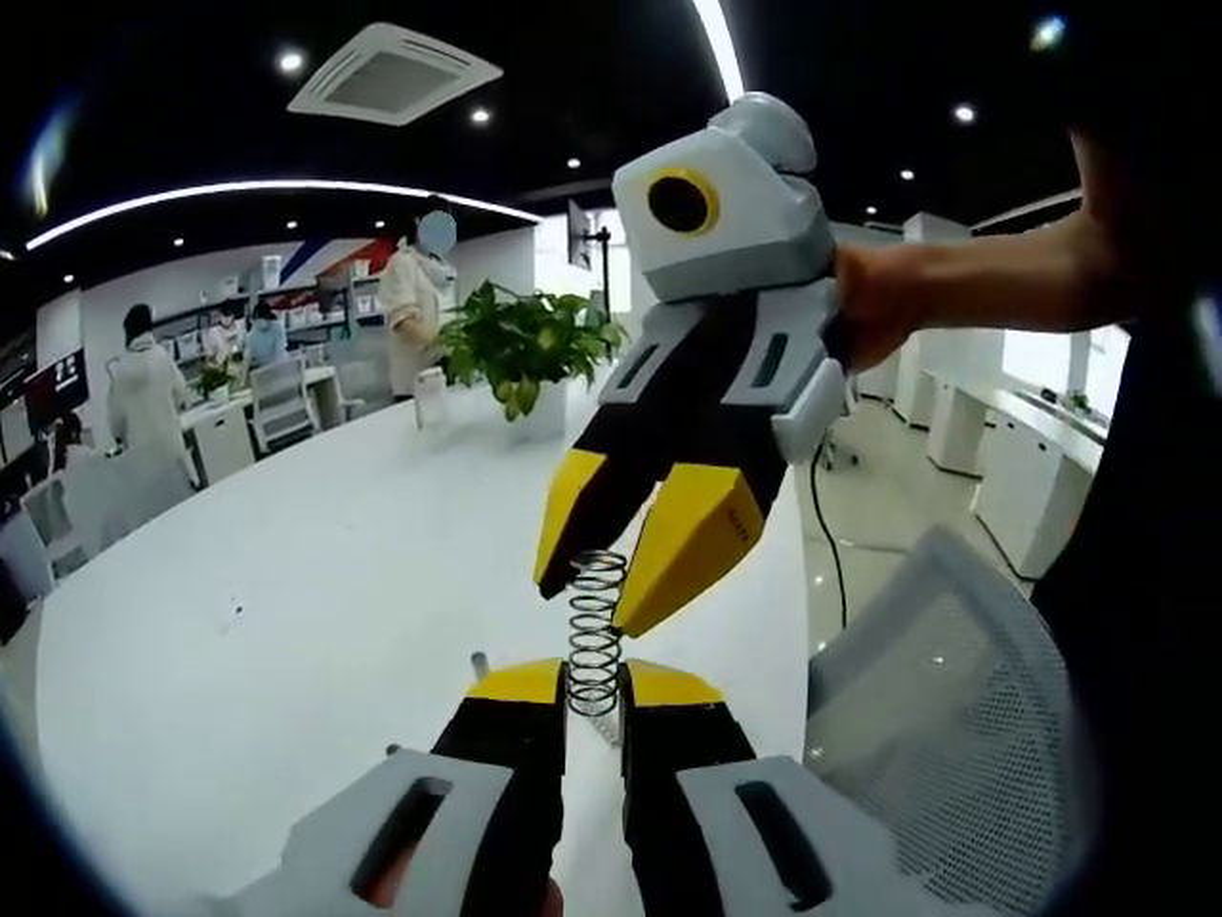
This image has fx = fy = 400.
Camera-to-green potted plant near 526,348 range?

71.4 centimetres.

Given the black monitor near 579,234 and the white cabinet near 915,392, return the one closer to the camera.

The black monitor.

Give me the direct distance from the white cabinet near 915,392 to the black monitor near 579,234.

389.4 centimetres.

